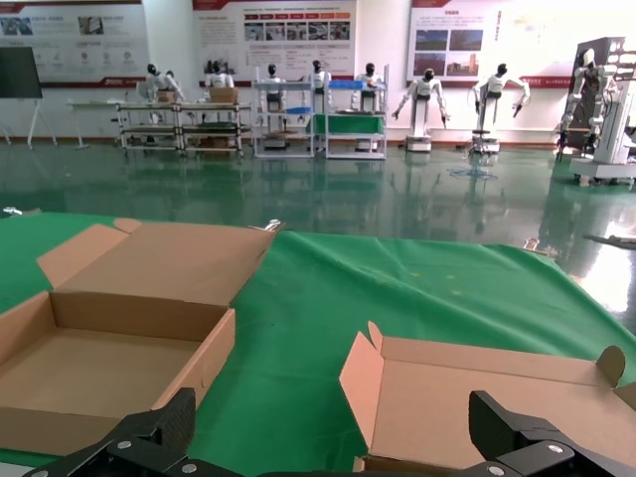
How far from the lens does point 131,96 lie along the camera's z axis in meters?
5.461

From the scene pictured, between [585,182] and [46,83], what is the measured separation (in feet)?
23.184

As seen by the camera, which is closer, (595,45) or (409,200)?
(409,200)

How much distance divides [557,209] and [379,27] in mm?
3148

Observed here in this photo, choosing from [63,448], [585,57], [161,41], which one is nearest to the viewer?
[63,448]

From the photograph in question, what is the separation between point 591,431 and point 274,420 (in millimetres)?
287

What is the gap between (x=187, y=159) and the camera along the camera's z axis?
498.5 cm

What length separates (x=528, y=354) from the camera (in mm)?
453

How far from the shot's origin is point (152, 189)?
3754 mm

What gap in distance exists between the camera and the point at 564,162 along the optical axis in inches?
192.94

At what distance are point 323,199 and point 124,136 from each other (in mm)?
3471

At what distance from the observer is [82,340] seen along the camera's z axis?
460mm

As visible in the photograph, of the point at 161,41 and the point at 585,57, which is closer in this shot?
the point at 585,57

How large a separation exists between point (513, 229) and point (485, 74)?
295.9 centimetres

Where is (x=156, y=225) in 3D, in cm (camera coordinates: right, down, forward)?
(-25.9, -2.5, 61.5)

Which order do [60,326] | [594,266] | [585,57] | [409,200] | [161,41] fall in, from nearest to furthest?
[60,326] → [594,266] → [409,200] → [585,57] → [161,41]

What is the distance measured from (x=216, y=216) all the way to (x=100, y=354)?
270.3 centimetres

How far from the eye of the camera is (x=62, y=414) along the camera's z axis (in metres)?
0.299

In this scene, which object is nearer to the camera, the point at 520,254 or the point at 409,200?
the point at 520,254

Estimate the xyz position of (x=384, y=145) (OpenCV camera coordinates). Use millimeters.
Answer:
(807, -1206, 4915)

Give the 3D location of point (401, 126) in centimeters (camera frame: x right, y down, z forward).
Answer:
(111.5, -155.9, 529.9)

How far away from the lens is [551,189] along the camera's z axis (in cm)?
395.1

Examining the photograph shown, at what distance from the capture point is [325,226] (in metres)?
2.874
